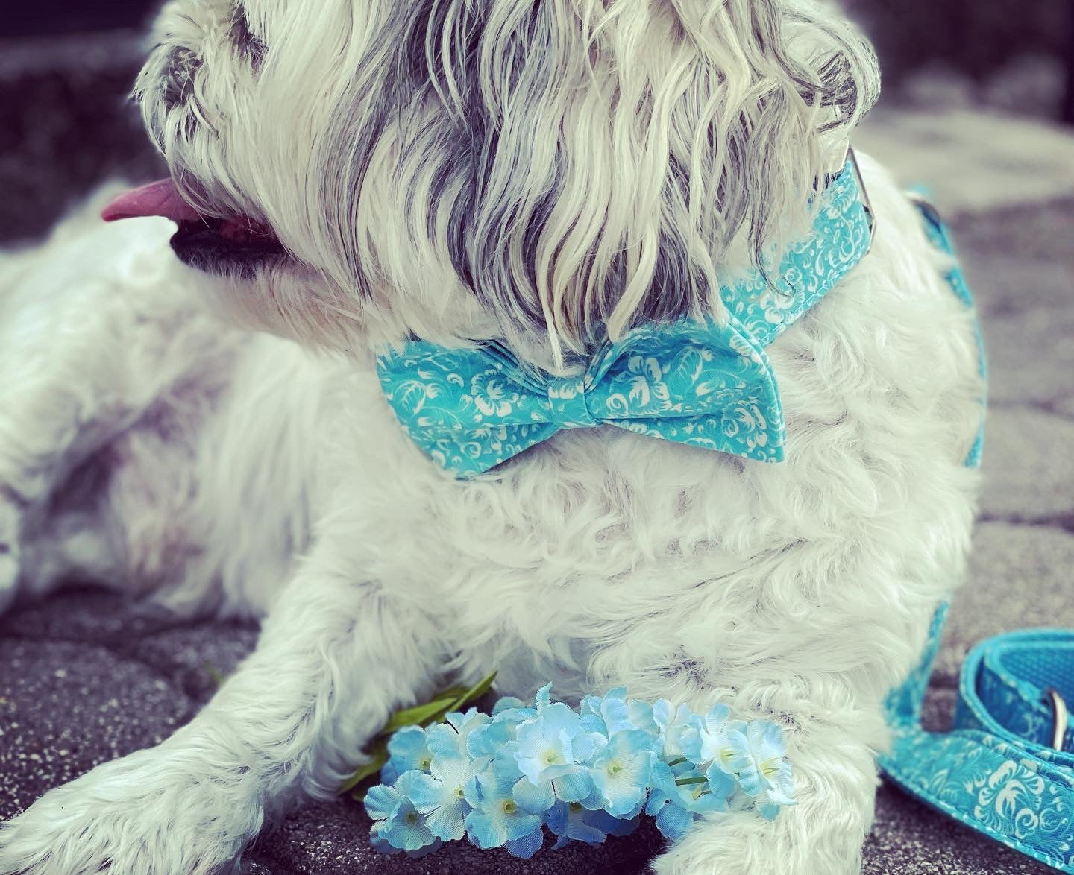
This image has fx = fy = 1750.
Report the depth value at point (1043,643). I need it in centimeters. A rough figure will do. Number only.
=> 52
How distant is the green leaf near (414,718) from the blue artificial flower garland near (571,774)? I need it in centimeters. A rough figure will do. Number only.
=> 9
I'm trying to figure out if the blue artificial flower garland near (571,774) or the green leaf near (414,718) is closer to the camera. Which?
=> blue artificial flower garland
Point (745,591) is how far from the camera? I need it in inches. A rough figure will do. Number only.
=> 18
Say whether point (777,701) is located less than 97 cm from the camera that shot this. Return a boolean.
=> True
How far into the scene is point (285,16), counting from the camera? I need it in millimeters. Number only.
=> 448
